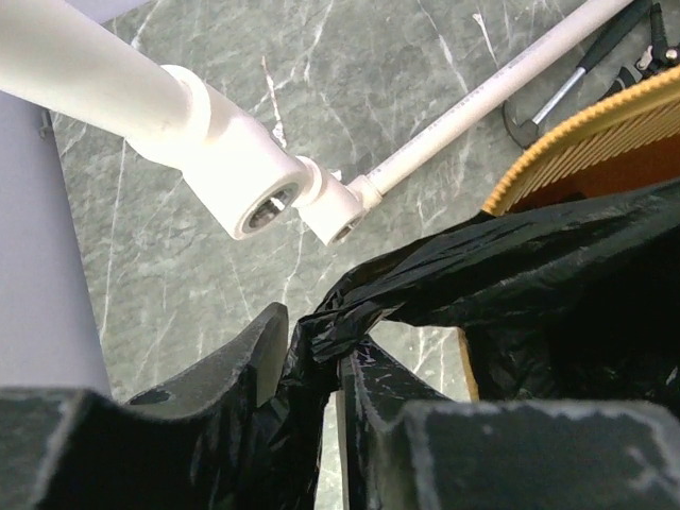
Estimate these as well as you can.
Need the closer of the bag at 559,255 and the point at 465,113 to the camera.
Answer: The bag at 559,255 is closer.
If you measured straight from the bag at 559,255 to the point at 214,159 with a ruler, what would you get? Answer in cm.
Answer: Around 11.6 cm.
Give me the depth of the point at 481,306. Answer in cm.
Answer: Depth: 13.3 cm.
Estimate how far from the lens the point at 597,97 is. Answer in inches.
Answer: I'd estimate 16.7 in.
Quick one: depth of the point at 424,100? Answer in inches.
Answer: Maybe 18.1 in.
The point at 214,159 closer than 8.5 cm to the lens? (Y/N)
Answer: N
